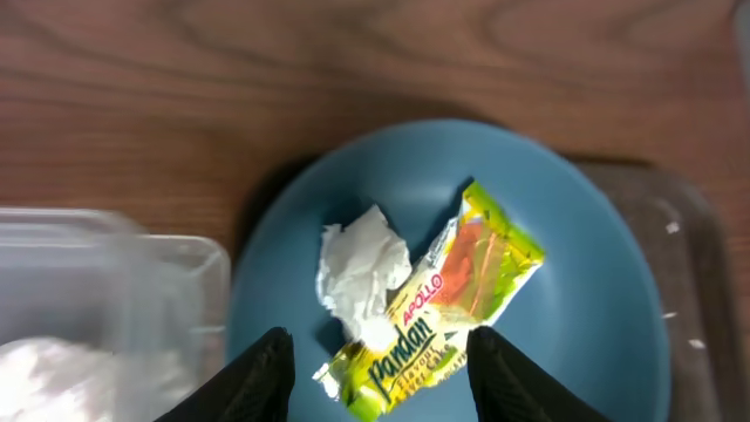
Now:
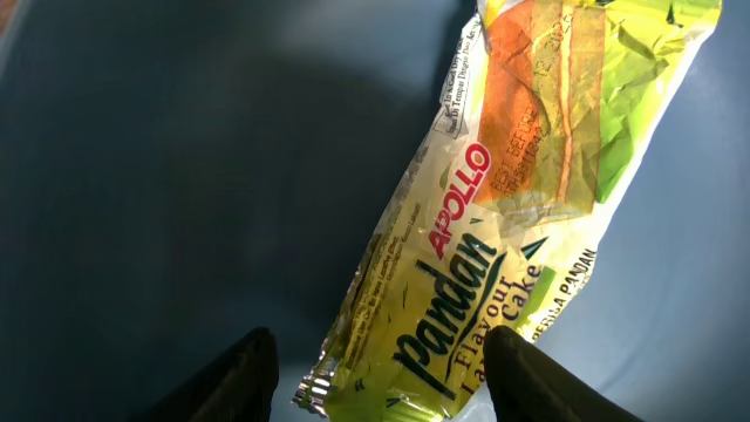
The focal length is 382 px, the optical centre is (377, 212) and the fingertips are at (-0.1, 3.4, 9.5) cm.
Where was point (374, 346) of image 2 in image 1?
[360, 362]
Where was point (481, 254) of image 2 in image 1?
[424, 330]
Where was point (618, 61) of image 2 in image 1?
[506, 264]
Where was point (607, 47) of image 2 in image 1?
[503, 257]
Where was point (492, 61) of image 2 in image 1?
[457, 241]
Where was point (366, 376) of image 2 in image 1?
[351, 377]
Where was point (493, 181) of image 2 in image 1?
[440, 295]
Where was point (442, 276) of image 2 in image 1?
[403, 335]
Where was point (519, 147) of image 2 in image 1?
[458, 283]
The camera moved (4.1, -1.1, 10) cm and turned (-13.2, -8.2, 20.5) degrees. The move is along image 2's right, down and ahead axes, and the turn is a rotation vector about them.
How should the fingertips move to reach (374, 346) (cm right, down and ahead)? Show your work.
In image 1: (360, 362)
Lens distortion: small
With the camera's turn undone = (360, 362) rotated by (13.2, 8.2, -20.5) degrees = (449, 257)
Parallax in y = 257 - 346 = -89 px
Pixels from centre = 257 - 212 = 45 px
Depth = (focal length * move down - pixels from centre * move ahead) / parallax = (382 * (-1.1) - 45 * 10) / (-89) = (-420.2 - 450) / (-89) = -870.2 / (-89) = 9.8 cm
Right of the camera = (x - centre x) * depth / focal length = (374 - 377) * 9.8 / 382 = -0.1 cm
Down from the camera = (y - centre y) * depth / focal length = (346 - 212) * 9.8 / 382 = 3.4 cm
Offset = (right, down, depth) - fingertips = (-0.1, 3.4, 9.8) - (-0.1, 3.4, 9.5) = (0.0, 0.0, 0.3) cm
Between the fingers? yes
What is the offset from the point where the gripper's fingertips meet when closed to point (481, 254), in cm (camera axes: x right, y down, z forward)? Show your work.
In image 1: (424, 330)
Lens distortion: small
With the camera's turn undone = (424, 330) rotated by (13.2, 8.2, -20.5) degrees = (500, 209)
Parallax in y = 209 - 254 = -45 px
Pixels from centre = 209 - 212 = -3 px
Depth = (focal length * move down - pixels from centre * move ahead) / parallax = (382 * (-1.1) - (-3) * 10) / (-45) = (-420.2 - (-30)) / (-45) = -390.2 / (-45) = 8.7 cm
Right of the camera = (x - centre x) * depth / focal length = (481 - 377) * 8.7 / 382 = 2.4 cm
Down from the camera = (y - centre y) * depth / focal length = (254 - 212) * 8.7 / 382 = 1.0 cm
Offset = (right, down, depth) - fingertips = (2.4, 1.0, 8.7) - (-0.1, 3.4, 9.5) = (2.5, -2.4, -0.8) cm
Between the fingers? no
